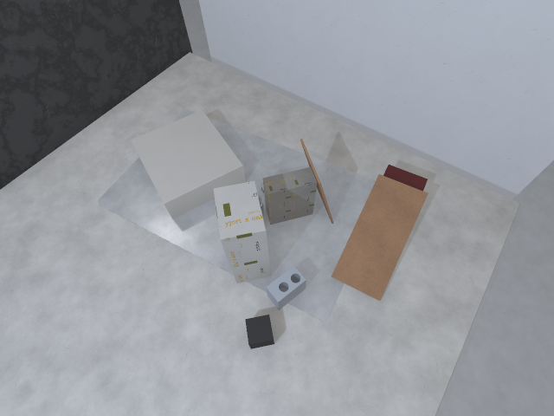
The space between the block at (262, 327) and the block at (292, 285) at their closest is 26 mm.
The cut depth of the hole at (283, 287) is 34 mm.
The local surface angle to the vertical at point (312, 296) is 90 degrees.
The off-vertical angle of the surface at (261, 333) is 90 degrees.
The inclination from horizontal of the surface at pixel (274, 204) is 90 degrees.
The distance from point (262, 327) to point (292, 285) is 96 mm.
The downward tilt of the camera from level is 58 degrees.
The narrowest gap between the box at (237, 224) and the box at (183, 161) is 129 mm.
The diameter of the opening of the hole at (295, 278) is 20 mm.
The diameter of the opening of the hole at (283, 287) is 20 mm.
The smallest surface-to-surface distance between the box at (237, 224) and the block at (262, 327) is 90 mm.
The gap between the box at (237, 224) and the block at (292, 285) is 29 mm.
